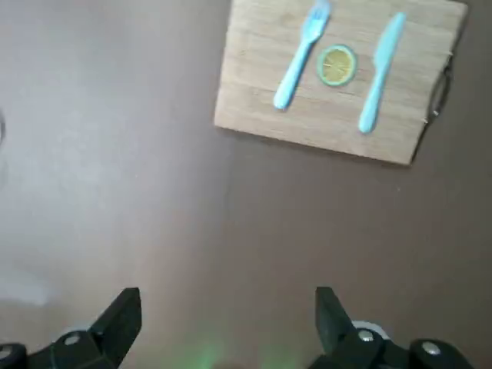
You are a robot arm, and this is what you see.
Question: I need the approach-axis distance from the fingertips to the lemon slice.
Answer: 322 millimeters.

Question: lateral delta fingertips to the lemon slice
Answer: 144 millimeters right.

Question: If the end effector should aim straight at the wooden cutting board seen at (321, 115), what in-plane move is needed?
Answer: 127 millimeters right, 129 millimeters up.

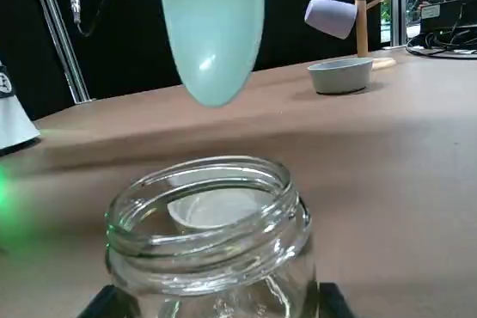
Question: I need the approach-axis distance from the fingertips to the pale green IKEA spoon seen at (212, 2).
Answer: 190 millimeters.

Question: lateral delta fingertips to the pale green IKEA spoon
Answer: 20 millimeters left.

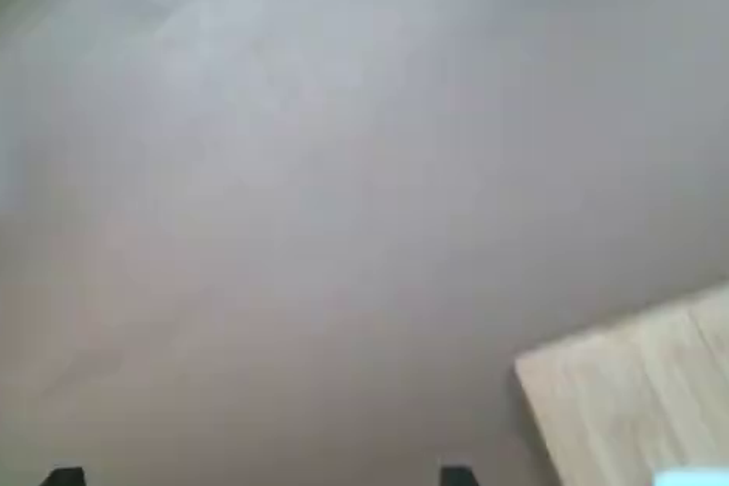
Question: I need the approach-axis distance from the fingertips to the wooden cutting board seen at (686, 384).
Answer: 199 millimeters.

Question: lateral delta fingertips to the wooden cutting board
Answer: 239 millimeters right.

